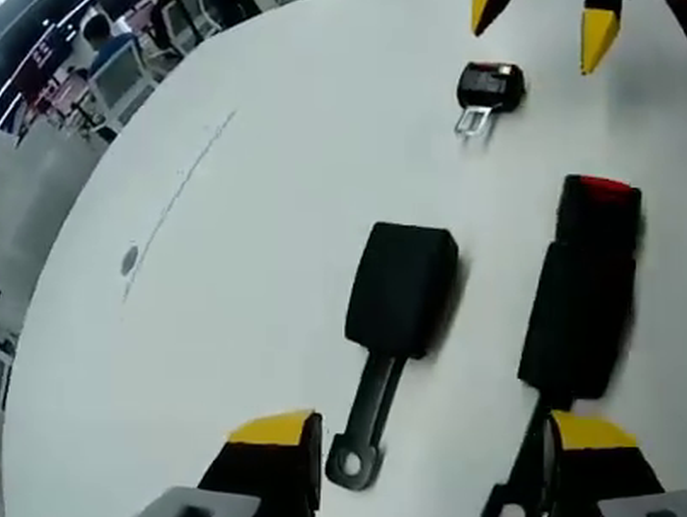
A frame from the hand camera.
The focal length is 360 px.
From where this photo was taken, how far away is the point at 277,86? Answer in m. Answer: 0.43 meters
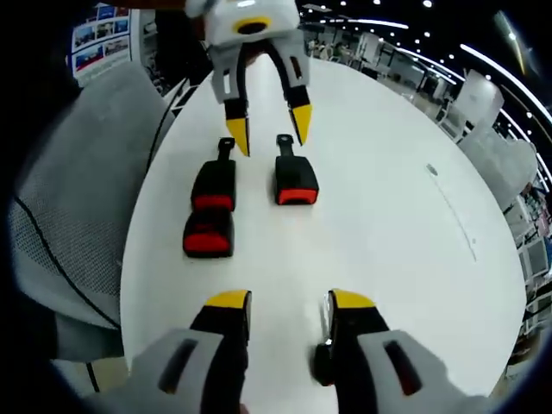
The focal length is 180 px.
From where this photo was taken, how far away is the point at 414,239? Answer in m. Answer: 0.22 meters
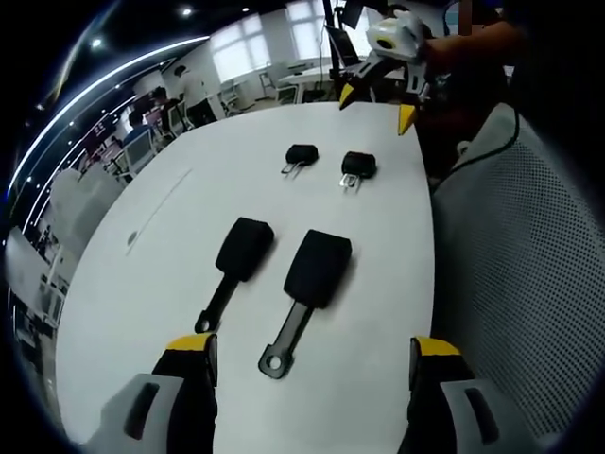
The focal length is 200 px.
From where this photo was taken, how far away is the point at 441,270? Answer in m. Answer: 0.21 meters
